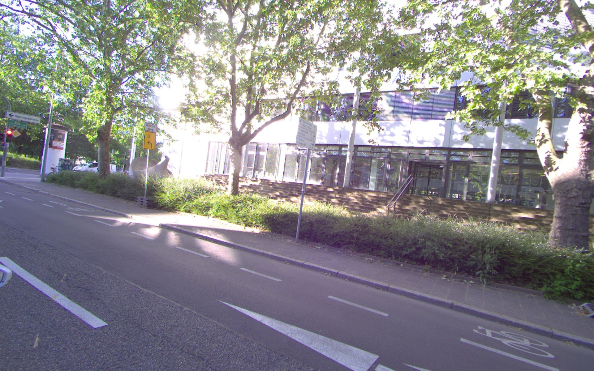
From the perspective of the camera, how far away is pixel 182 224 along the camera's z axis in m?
10.2

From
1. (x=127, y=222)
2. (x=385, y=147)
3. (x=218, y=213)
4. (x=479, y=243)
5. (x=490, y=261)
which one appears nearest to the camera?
(x=490, y=261)

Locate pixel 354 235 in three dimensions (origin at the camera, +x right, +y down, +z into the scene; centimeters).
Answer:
(158, 115, 865)

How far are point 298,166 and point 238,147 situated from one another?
44.6 feet

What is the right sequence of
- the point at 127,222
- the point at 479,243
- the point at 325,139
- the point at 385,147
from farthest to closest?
the point at 325,139
the point at 385,147
the point at 127,222
the point at 479,243

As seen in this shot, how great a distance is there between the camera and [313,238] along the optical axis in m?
9.29

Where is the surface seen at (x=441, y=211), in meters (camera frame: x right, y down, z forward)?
(6.67, 0.81, 14.20)

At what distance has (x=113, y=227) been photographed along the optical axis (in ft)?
27.6

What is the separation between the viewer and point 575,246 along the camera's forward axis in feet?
21.0

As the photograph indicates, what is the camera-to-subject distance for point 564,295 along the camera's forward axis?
614 centimetres

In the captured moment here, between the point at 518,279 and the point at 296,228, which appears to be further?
the point at 296,228

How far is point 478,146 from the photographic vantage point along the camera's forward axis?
1827 centimetres

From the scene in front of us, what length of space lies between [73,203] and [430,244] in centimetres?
1394

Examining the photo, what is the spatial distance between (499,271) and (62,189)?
792 inches

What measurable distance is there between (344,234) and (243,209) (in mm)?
4123

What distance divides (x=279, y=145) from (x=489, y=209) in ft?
71.0

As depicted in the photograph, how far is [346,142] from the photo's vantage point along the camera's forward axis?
74.6 feet

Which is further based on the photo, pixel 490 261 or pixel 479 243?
pixel 479 243

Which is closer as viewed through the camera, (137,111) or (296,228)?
(296,228)

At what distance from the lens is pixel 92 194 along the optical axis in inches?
633

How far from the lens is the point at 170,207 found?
12463mm

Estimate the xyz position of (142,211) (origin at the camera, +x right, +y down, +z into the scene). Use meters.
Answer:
(-6.15, 0.69, 12.06)

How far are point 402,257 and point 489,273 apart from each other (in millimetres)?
1934
